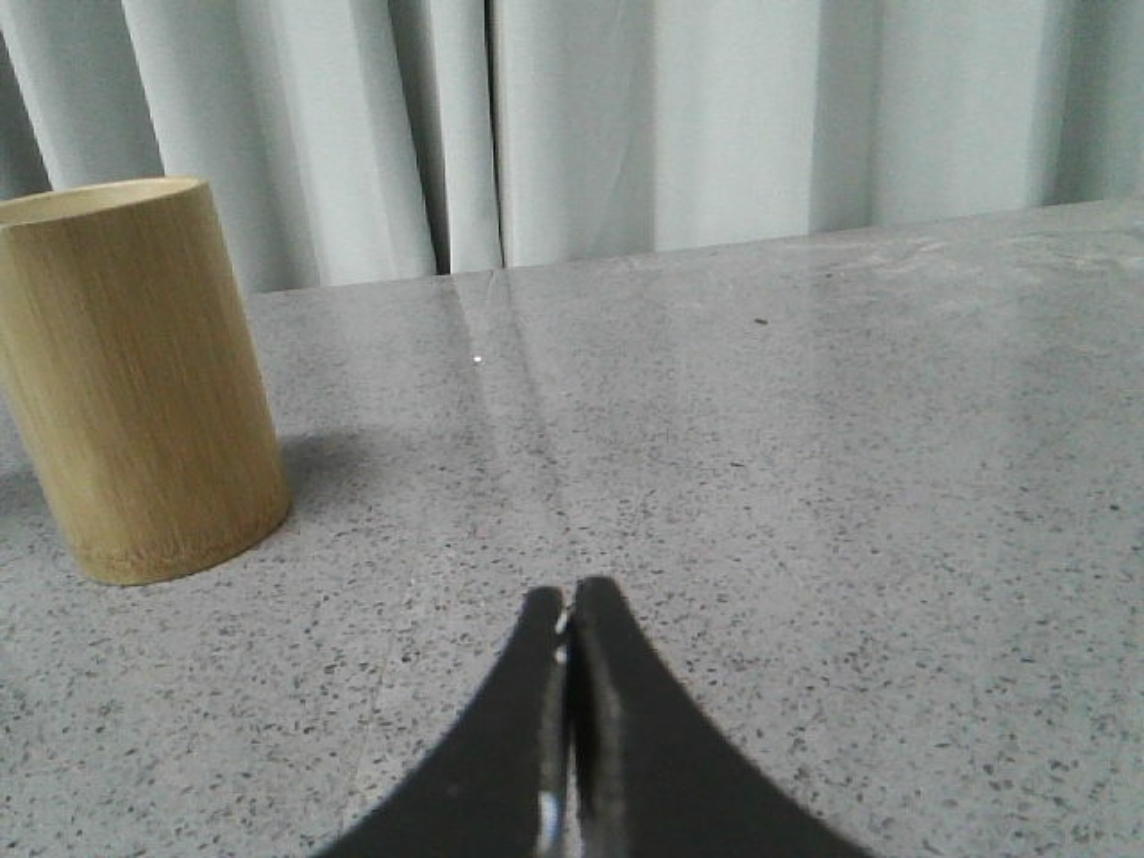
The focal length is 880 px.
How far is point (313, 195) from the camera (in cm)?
67.5
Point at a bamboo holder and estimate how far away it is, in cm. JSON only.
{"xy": [129, 370], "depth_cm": 28.0}
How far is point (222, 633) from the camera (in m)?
0.278
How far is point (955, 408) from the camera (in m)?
0.368
